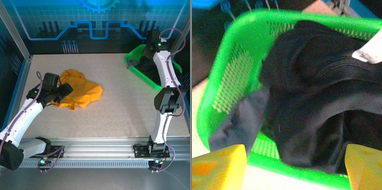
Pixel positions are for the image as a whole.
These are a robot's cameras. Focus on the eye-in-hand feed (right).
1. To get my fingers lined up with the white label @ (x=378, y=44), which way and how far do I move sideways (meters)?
right by 0.127 m
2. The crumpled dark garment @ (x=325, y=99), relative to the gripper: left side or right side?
right
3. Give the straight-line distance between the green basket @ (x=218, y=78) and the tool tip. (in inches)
roughly 9.3 in
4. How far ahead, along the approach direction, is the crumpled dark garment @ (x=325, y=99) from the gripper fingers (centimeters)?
roughly 10.8 cm
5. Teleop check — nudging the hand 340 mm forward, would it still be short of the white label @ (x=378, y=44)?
no
